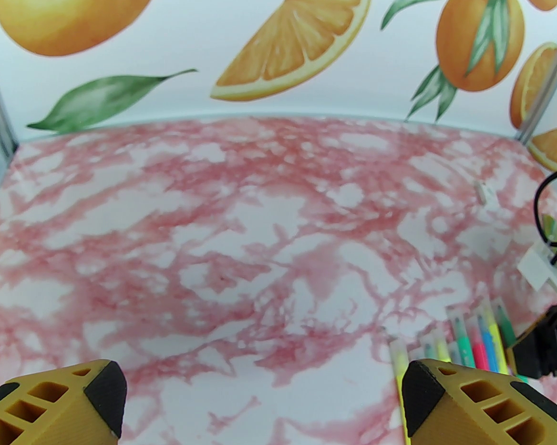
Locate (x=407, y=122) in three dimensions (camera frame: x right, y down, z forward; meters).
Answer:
(0.260, -0.201, 0.590)

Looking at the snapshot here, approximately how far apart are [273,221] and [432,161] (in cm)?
30.5

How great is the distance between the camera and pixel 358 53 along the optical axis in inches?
17.98

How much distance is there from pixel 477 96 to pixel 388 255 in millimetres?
479

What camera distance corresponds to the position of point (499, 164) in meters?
0.532

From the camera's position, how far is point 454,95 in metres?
0.547

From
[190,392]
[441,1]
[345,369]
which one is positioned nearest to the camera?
[190,392]

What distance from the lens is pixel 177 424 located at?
21.9 cm

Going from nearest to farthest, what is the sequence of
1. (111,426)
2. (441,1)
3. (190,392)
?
(111,426)
(190,392)
(441,1)

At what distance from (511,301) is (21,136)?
2.691ft

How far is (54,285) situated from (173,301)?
138mm

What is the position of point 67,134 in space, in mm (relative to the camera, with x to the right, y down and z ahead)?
(-335, -144, 419)

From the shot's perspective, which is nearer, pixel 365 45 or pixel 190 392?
pixel 190 392

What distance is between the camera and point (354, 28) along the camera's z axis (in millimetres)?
419

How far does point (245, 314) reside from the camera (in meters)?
0.292

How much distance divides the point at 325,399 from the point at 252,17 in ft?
1.539

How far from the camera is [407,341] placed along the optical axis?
28.8 cm

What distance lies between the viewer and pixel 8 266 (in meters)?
0.271

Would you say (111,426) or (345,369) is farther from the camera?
(345,369)

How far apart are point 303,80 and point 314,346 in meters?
0.398

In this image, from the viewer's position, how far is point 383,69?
19.18 inches

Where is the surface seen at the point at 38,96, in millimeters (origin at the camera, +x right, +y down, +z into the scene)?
(-384, -206, 377)

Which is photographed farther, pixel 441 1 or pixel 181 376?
pixel 441 1
